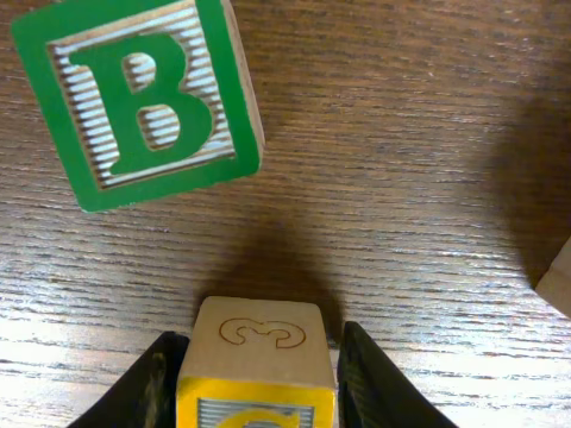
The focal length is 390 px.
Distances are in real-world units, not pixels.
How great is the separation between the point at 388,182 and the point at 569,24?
46 mm

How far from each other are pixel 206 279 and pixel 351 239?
0.124 feet

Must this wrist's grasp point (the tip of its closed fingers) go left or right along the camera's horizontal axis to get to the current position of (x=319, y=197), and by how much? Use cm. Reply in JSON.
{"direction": "right", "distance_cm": 1.8}

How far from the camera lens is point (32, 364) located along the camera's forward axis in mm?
105

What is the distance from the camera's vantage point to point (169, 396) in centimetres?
8.5

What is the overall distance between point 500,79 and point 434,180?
0.024 metres

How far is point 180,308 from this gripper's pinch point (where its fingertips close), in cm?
2.1

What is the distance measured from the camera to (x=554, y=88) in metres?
0.086

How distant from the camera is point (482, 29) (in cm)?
8.3

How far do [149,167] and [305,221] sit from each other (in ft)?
0.149

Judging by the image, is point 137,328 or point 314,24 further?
point 137,328

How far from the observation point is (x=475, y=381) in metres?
0.107

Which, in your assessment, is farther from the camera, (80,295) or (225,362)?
(80,295)

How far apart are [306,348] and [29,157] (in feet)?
0.258

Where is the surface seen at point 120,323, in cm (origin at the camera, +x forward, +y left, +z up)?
(10.1, 4.5, -3.0)

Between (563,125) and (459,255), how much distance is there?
0.035m

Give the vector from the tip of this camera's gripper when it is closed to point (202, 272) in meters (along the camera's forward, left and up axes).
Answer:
(0.003, 0.011, 0.019)

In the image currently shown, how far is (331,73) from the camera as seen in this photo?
8.4cm

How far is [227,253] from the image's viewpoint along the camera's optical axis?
96 mm

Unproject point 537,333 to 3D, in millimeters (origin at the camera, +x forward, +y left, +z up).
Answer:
(104, -64, -30)

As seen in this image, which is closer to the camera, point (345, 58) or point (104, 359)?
point (345, 58)

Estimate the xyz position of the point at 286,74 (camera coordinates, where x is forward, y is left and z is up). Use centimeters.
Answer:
(8.4, 0.0, 3.0)

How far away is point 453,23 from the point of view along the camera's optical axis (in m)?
0.082

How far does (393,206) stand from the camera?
93mm
